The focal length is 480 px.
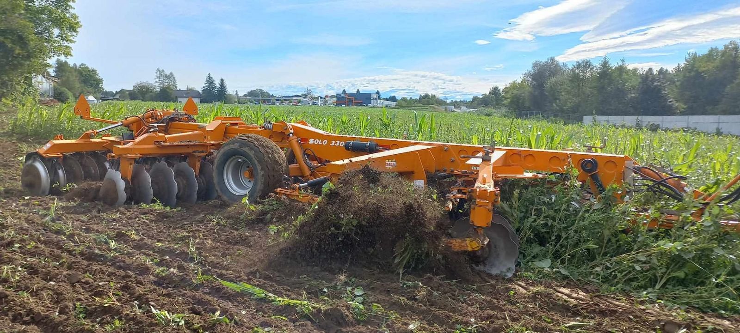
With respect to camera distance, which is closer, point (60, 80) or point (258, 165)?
point (258, 165)

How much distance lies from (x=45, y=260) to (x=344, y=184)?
2837 mm

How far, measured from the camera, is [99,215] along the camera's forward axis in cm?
604

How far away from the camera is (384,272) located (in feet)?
14.1

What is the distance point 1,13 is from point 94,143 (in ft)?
62.3

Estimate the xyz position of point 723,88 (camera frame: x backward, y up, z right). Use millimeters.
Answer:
(-41500, 6766, 30747)

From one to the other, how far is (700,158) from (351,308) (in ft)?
29.9

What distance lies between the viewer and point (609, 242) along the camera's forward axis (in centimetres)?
466

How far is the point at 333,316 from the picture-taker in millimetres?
3414

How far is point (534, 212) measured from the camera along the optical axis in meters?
4.87

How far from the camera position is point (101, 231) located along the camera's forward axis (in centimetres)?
534

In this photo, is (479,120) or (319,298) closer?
(319,298)

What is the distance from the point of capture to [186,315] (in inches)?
131

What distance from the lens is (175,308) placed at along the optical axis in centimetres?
346

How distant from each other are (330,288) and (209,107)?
16.5 m

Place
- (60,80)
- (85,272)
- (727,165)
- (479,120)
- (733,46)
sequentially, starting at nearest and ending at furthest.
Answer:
(85,272) < (727,165) < (479,120) < (733,46) < (60,80)

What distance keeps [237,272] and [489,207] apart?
7.42 ft

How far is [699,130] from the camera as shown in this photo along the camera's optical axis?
30.5 meters

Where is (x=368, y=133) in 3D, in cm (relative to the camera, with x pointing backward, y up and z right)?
(-1199, 84, -4)

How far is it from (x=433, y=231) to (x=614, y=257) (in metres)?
1.76

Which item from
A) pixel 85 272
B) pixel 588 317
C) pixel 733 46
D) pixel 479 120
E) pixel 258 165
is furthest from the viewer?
pixel 733 46

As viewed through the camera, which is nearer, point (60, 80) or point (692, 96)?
point (692, 96)

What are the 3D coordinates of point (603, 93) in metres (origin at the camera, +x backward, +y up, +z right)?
(-49.00, 7.56, 23.99)
